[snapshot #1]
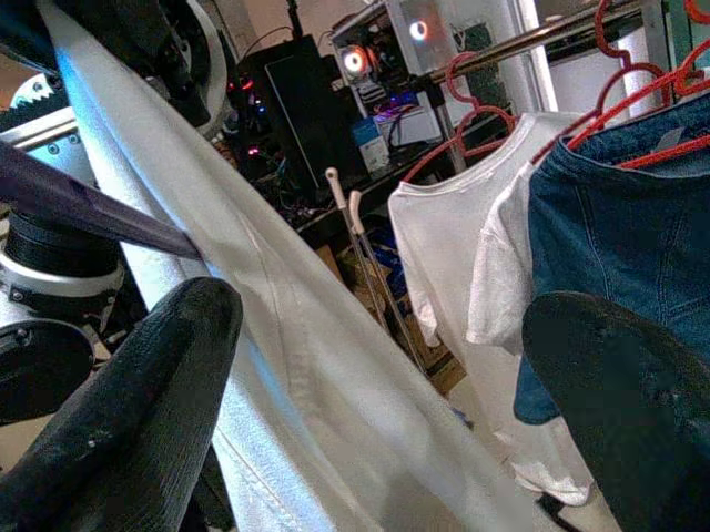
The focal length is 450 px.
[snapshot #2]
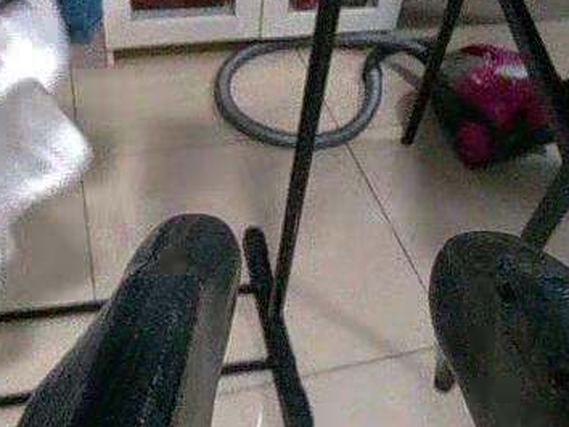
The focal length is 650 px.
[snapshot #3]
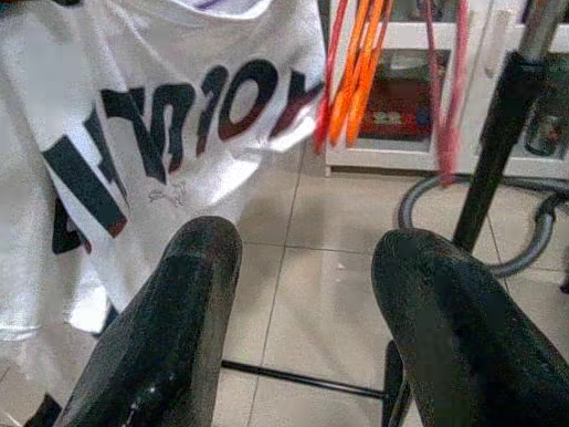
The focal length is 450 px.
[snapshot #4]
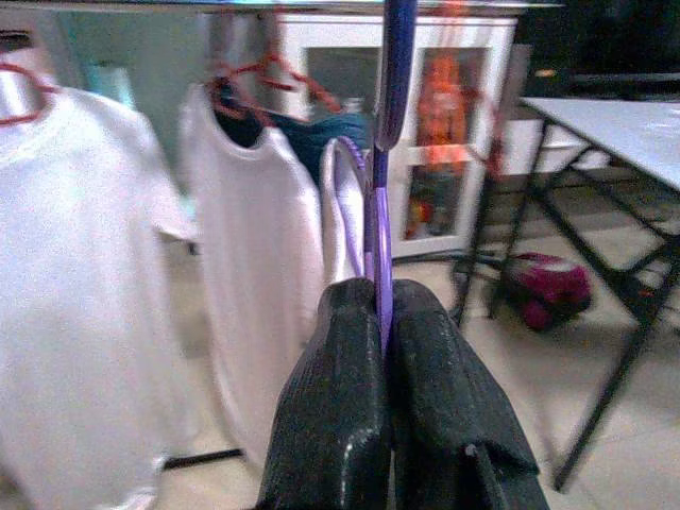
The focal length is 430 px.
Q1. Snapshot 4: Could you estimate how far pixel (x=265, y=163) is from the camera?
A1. 44.8 cm

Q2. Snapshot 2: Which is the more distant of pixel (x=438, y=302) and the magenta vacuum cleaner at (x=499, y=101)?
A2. the magenta vacuum cleaner at (x=499, y=101)

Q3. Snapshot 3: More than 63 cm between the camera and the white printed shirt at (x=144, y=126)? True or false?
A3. false

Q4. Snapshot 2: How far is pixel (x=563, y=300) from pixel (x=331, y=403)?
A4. 88.1 cm

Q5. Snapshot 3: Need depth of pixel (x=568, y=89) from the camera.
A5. 101.3 cm

